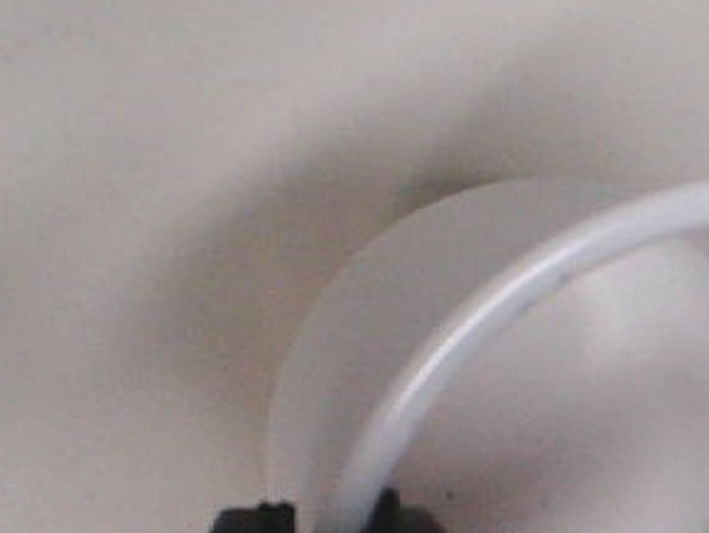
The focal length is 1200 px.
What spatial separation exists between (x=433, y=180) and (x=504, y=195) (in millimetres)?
14

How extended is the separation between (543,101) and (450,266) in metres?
0.046

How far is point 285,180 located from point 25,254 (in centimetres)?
4.9

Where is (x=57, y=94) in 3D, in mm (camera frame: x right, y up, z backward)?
(-54, 31, -218)

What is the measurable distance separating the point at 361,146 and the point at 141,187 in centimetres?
4.1

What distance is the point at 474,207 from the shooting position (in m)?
0.214

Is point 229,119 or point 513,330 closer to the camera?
point 513,330

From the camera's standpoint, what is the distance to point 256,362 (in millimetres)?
216

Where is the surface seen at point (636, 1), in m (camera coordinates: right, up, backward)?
(0.053, 0.049, -0.229)

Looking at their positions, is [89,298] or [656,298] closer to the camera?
[656,298]

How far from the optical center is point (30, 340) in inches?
8.38

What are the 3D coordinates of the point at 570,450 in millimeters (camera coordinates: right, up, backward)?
(35, -30, -194)

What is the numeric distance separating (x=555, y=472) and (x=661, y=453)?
17 mm

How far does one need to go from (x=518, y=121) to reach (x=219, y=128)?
0.055 m

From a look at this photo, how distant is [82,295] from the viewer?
215 mm

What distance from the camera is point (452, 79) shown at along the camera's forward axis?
0.225 meters

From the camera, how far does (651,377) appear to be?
7.56 inches

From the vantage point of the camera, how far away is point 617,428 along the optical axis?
19.3cm

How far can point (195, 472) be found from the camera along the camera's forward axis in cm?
21.3

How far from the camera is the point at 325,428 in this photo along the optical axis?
0.114 metres

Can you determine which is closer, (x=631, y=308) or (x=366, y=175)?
(x=631, y=308)
